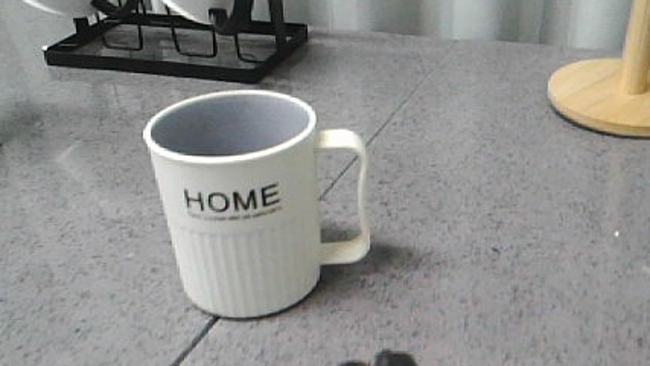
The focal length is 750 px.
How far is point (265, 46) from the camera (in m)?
0.731
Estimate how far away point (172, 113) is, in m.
0.379
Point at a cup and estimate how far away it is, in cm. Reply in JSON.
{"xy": [238, 220], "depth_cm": 35.2}
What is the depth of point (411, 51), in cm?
72.1
